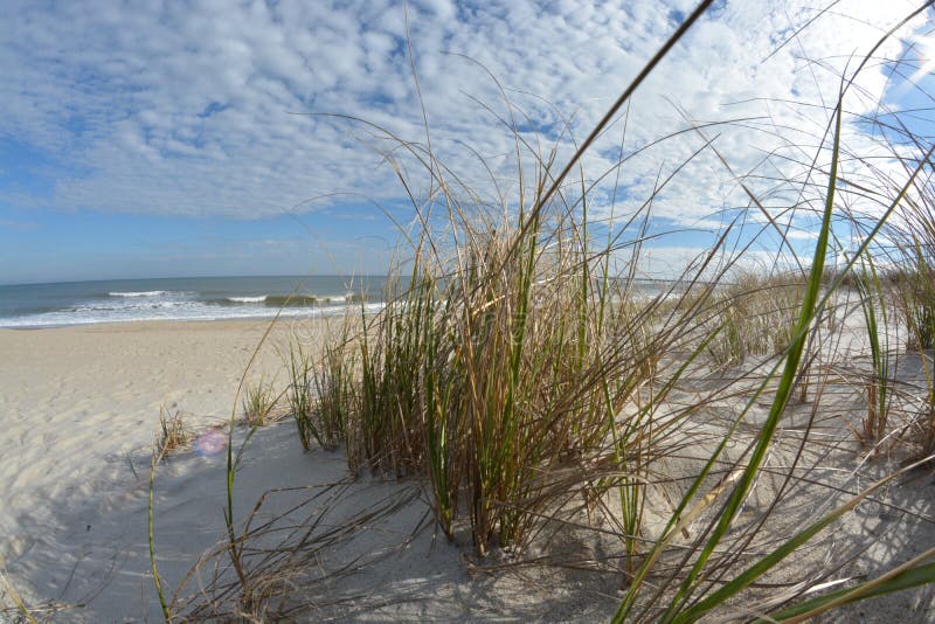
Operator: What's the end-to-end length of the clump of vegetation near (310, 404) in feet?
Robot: 1.4
